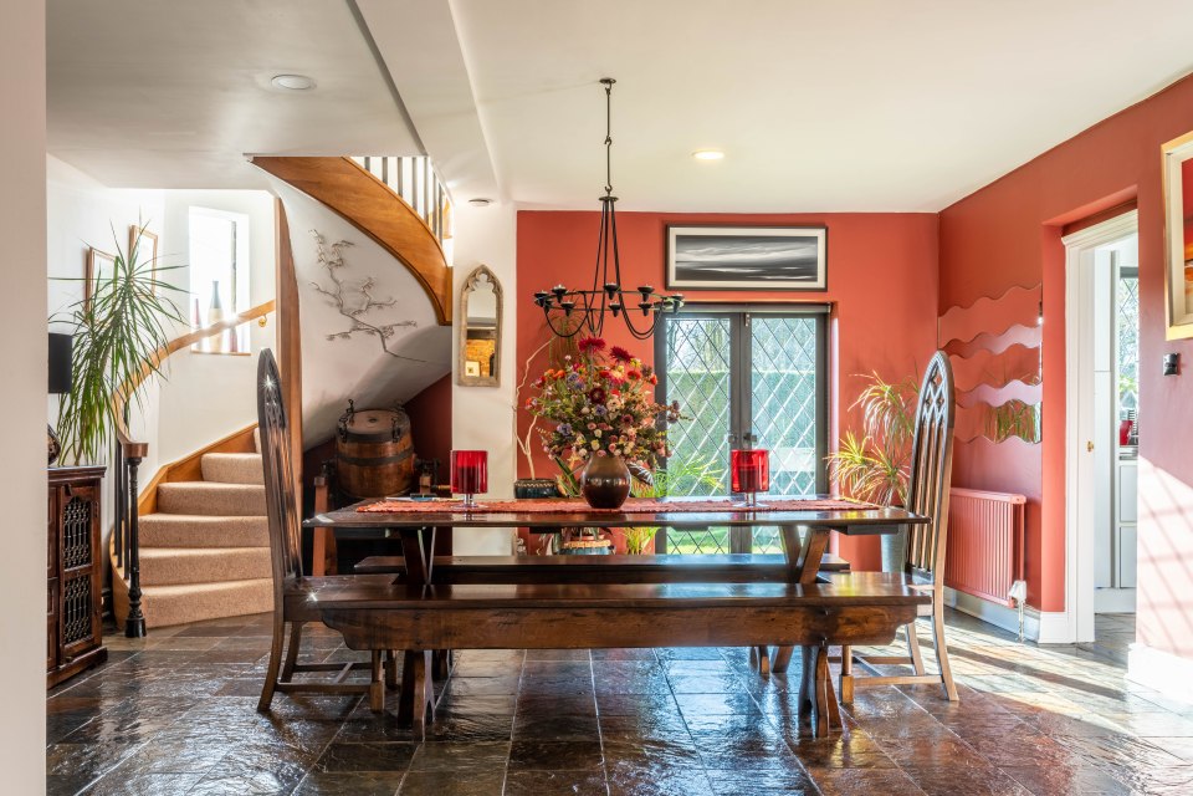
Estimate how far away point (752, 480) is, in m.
3.307
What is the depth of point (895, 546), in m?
4.648
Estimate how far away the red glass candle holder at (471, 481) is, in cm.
333.4
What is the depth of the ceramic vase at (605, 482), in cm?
335.2
